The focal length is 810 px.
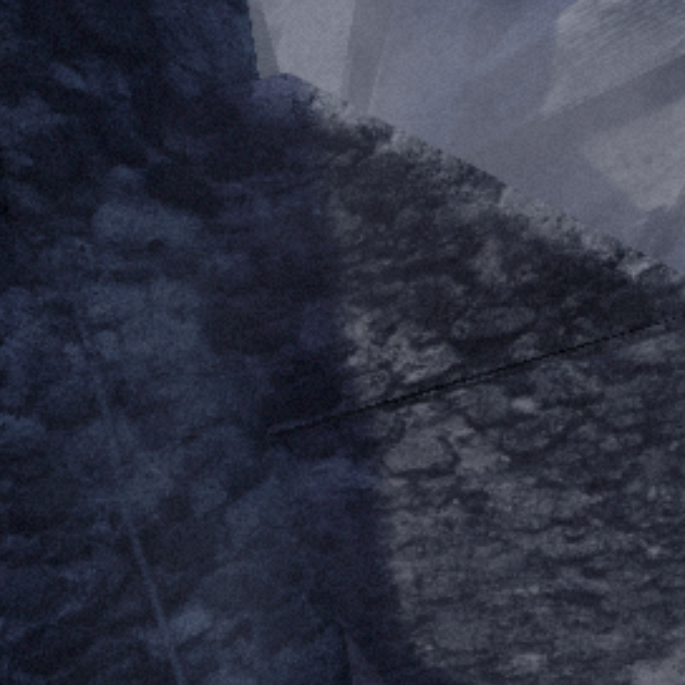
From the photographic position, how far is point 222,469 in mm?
2982

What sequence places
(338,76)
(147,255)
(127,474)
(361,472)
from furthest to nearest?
(338,76), (361,472), (147,255), (127,474)

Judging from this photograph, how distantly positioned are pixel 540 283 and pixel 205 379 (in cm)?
127

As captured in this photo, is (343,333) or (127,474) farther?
(343,333)

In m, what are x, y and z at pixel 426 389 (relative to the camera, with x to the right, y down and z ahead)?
(0.31, 0.20, 3.11)

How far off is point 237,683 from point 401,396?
1248 millimetres

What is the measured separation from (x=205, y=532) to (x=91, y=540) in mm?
465

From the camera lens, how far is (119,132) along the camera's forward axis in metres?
3.02

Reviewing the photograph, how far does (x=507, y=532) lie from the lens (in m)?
3.12

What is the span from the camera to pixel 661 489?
3029 mm

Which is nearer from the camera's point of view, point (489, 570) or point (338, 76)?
point (489, 570)

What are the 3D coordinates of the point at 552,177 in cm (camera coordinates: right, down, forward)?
(288, -215, 1208)

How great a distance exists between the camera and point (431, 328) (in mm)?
3108

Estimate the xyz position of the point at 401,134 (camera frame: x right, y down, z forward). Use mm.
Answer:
(201, -710, 3106)

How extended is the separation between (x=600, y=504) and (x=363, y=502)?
90 cm

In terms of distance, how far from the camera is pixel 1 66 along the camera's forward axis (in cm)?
273

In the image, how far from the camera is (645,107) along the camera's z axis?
36.7 ft

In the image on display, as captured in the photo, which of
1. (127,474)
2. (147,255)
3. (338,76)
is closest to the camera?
(127,474)

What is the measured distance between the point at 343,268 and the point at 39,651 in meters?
1.74

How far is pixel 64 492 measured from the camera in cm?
249

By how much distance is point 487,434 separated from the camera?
313 cm

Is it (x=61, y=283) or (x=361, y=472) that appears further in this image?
(x=361, y=472)

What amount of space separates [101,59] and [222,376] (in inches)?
47.1
